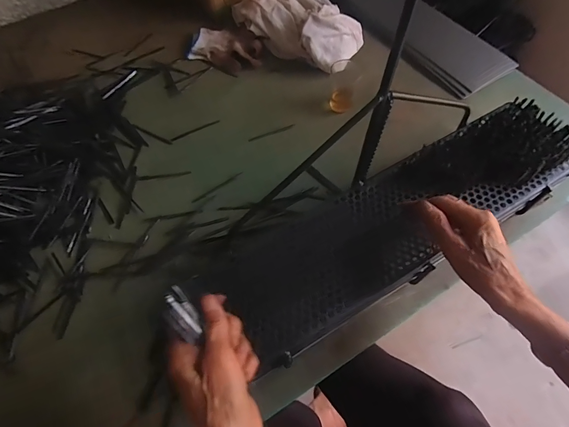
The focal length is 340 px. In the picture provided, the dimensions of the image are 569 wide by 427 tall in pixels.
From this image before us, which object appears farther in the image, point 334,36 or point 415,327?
point 415,327

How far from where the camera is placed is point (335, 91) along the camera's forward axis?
2.187 ft

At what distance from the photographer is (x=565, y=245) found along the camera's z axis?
1165 mm

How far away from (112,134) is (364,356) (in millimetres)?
599

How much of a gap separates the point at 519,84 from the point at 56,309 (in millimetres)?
933

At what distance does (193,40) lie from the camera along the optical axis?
2.501 feet

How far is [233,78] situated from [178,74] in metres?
0.12

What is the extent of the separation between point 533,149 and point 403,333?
701 millimetres

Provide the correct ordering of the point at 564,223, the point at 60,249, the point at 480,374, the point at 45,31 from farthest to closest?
the point at 564,223 → the point at 480,374 → the point at 45,31 → the point at 60,249

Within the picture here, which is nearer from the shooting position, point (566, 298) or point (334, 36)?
point (334, 36)

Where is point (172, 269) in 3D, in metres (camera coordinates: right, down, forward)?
(-0.172, 0.085, 0.522)

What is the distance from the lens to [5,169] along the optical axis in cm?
55.2

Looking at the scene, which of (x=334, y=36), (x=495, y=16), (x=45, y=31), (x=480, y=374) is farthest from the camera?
(x=495, y=16)

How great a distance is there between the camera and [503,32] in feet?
3.40

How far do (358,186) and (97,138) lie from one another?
1.591ft

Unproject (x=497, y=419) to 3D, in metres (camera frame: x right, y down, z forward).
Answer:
(0.560, 0.542, 0.898)

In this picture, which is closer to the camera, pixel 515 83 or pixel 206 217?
pixel 206 217

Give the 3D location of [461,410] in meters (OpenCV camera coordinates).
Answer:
(0.241, 0.268, 0.467)

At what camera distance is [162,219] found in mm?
565

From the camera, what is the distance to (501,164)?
46.4cm

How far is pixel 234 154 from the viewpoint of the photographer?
634 millimetres

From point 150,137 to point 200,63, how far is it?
21.1 centimetres

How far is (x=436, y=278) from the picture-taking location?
0.50m
